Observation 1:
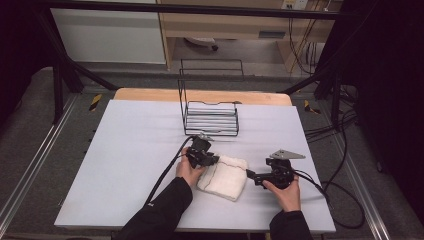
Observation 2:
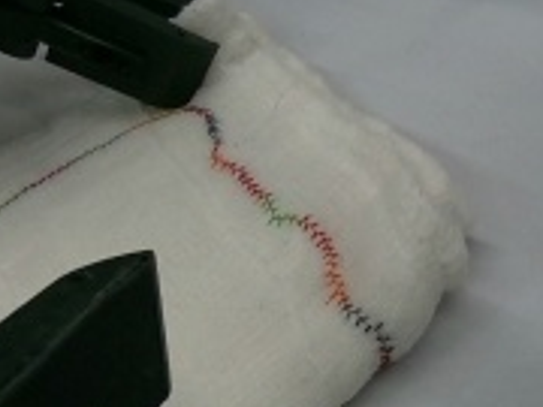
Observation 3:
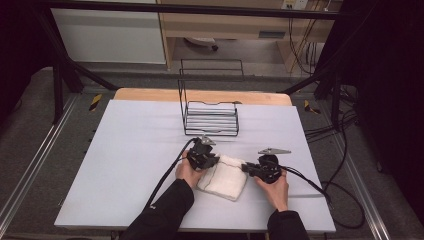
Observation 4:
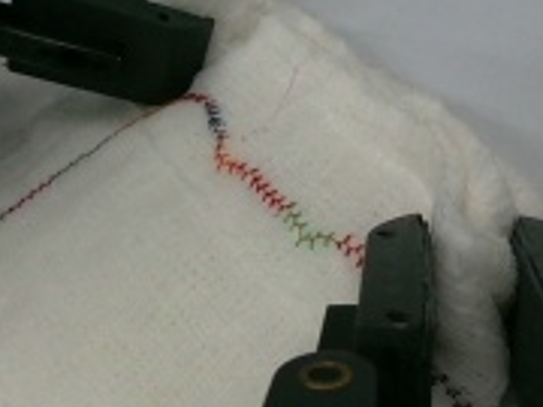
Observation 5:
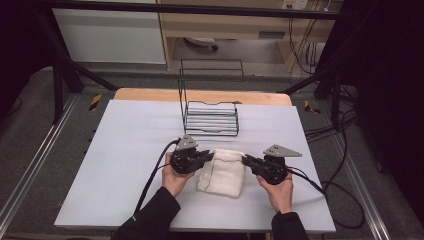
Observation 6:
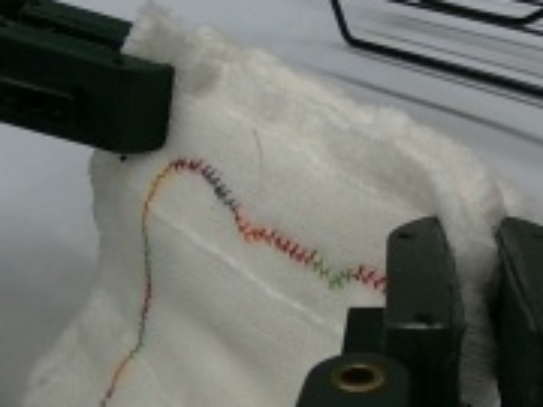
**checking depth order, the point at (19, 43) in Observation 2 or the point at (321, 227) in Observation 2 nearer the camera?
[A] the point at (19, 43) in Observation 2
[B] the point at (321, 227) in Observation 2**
B

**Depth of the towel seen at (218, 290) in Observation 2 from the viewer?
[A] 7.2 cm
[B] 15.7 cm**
B

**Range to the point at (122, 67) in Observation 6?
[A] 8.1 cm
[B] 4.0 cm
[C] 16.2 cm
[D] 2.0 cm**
C

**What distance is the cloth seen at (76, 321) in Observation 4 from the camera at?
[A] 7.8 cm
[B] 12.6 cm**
B

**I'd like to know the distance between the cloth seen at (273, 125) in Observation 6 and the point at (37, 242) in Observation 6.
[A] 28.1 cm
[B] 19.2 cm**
B

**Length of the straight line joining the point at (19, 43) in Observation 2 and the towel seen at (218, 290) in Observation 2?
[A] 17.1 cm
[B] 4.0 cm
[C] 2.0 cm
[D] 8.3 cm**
D

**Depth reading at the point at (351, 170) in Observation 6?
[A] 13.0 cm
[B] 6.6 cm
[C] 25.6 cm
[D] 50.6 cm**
A

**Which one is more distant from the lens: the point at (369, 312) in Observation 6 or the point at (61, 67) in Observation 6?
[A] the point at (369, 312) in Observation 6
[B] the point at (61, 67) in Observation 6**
B

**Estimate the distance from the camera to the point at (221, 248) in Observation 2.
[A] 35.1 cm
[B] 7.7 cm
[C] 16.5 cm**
C

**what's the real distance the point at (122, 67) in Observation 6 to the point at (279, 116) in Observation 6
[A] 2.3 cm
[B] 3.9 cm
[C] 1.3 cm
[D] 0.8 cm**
B

